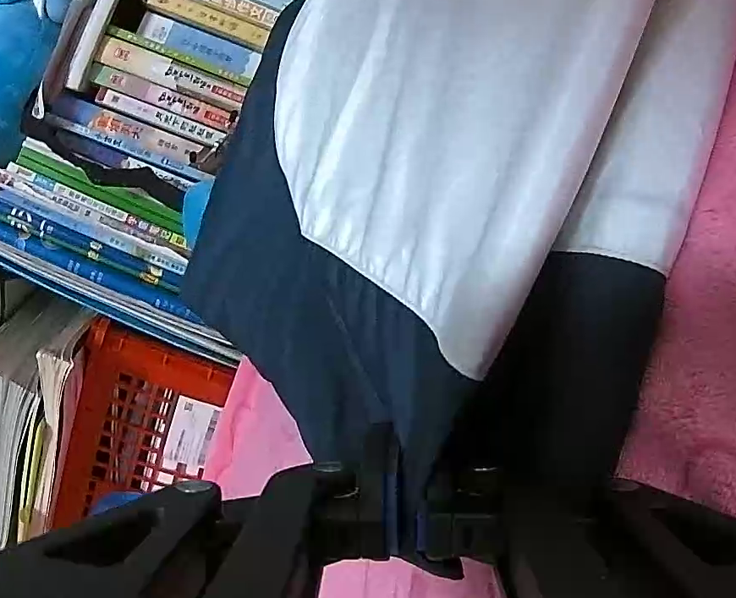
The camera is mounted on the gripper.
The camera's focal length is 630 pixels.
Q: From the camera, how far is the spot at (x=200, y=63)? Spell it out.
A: forty-eight centimetres
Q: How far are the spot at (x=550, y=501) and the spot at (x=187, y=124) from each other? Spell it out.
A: forty-six centimetres
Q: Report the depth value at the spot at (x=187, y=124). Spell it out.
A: forty-eight centimetres
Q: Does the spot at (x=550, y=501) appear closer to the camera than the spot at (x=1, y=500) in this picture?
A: yes
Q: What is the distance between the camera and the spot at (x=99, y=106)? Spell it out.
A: forty-seven centimetres
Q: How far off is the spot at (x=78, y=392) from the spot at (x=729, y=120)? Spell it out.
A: forty-six centimetres
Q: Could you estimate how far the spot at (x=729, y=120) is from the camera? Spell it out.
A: eleven centimetres
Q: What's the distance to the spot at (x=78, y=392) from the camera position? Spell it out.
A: forty-five centimetres
